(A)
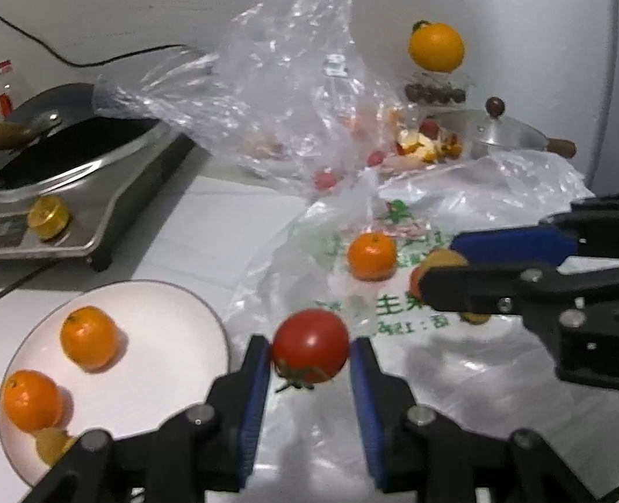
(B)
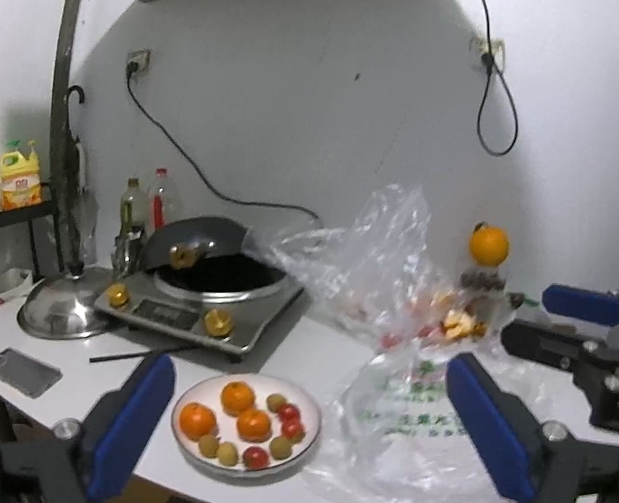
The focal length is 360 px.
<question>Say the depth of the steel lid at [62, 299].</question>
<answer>Roughly 604 mm</answer>
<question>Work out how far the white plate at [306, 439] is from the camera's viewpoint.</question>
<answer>Roughly 367 mm</answer>
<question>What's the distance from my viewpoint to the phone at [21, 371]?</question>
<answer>Roughly 407 mm</answer>
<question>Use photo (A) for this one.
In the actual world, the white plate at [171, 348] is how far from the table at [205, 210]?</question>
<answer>Roughly 215 mm</answer>
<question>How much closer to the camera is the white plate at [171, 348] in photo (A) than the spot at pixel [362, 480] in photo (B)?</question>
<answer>91 mm</answer>
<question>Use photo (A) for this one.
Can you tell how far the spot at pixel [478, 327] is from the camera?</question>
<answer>Roughly 242 mm</answer>
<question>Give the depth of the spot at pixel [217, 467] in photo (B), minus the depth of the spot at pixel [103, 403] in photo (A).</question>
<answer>107 mm</answer>
